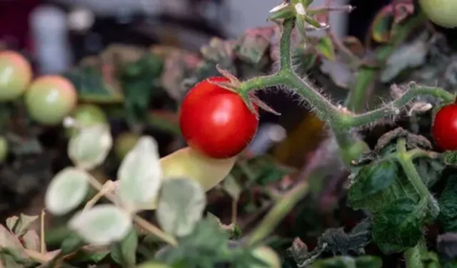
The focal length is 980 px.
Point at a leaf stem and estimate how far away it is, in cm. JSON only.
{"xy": [136, 216], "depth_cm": 25.5}
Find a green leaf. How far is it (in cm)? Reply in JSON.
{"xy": [140, 174], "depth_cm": 24.4}
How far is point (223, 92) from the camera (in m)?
0.32
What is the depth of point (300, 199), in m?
0.44
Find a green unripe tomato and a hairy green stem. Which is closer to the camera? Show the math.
Green unripe tomato: pixel (51, 99), depth ≈ 45.9 cm
Hairy green stem: pixel (398, 105), depth ≈ 31.9 cm
Depths: 31.9 < 45.9
Answer: hairy green stem
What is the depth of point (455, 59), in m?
0.42
